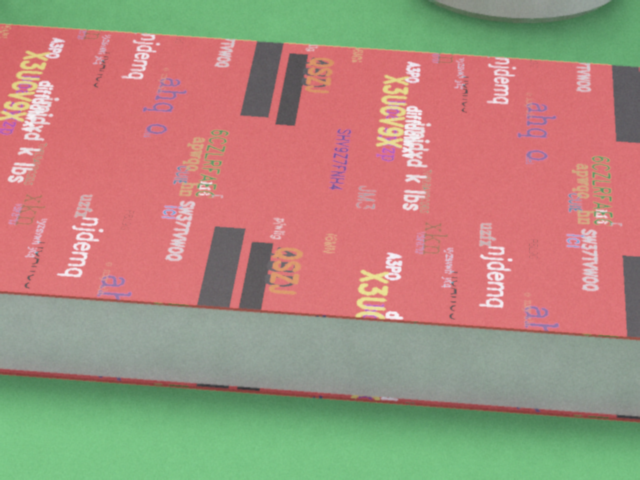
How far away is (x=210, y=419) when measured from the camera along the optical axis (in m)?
0.635

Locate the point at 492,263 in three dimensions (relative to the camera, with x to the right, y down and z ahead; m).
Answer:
(0.049, 0.007, 0.654)

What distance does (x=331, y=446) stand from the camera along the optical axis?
0.626 metres

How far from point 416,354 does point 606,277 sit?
6.0cm

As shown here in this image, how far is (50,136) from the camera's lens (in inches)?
27.83

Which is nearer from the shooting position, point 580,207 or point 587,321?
point 587,321

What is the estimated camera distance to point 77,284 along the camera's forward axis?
25.12 inches

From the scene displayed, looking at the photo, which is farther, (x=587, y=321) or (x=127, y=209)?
(x=127, y=209)

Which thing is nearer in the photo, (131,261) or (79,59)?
(131,261)

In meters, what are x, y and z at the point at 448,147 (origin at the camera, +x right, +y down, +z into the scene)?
(0.039, -0.028, 0.709)

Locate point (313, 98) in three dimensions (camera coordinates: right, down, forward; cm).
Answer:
(-0.2, -4.5, 73.3)

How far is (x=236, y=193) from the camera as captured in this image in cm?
68.2

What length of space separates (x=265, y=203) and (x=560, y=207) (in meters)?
0.087

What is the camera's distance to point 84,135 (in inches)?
27.88

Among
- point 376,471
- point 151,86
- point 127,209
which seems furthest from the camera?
point 151,86

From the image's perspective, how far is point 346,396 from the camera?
2.114ft

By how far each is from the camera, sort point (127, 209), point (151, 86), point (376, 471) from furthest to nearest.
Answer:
point (151, 86)
point (127, 209)
point (376, 471)

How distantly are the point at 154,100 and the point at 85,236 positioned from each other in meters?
0.083

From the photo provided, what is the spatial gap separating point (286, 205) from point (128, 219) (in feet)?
0.153

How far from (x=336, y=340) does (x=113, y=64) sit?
0.157m

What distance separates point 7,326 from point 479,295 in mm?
131

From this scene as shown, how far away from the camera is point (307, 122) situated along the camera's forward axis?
720 millimetres

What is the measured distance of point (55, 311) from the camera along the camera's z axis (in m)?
0.638
